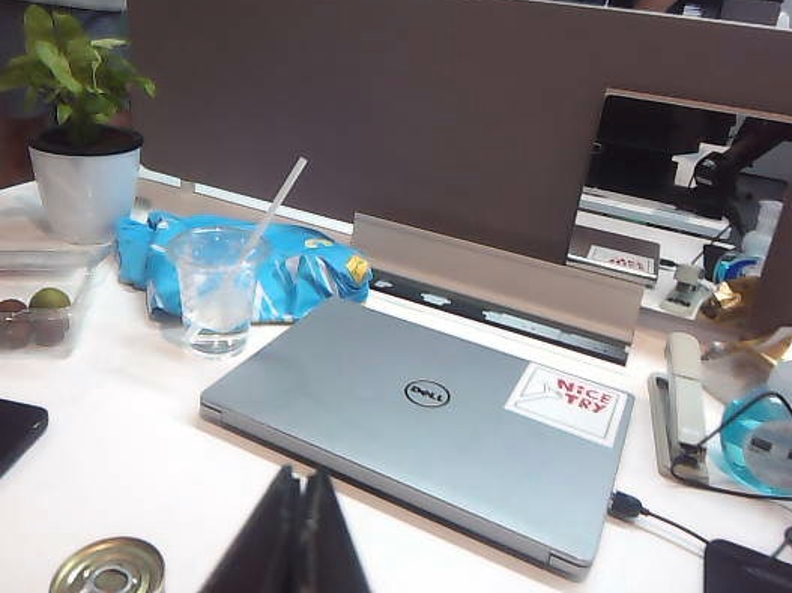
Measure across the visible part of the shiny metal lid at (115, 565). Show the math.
Real size ≈ 5.2 cm
Edges: (60, 565), (164, 565)
Size in the image = 164 - 60 = 104 px
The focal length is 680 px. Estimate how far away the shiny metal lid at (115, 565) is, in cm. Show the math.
Distance from the camera = focal length * real size / size in the image = 680 * 5.2 / 104 = 34.0 cm
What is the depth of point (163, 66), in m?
1.04
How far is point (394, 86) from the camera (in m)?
0.88
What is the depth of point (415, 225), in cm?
92.9
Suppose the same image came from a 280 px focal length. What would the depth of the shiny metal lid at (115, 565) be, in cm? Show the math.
Distance from the camera = focal length * real size / size in the image = 280 * 5.2 / 104 = 14.0 cm
